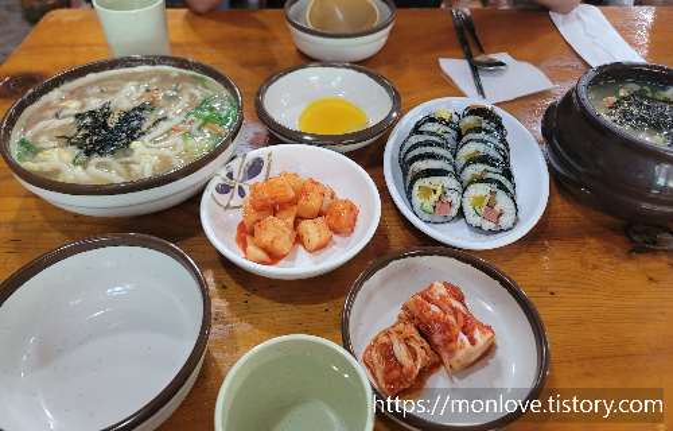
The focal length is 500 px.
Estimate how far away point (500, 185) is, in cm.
41.2
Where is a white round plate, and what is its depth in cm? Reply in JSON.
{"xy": [306, 167], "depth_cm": 43.2}
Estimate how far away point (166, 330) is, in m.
0.334
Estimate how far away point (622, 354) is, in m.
0.344
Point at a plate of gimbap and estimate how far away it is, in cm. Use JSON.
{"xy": [466, 173], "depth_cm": 43.1}
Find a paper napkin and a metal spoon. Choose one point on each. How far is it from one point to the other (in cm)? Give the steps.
Paper napkin: pixel (497, 78), depth ≈ 55.1 cm
Metal spoon: pixel (482, 57), depth ≈ 57.0 cm
Gap across the image ≈ 3.1 cm
Depth gap = 57.0 - 55.1 = 1.9 cm
Total distance = sqrt(gap across the image^2 + depth gap^2) = sqrt(3.1^2 + 1.9^2) = 3.6 cm
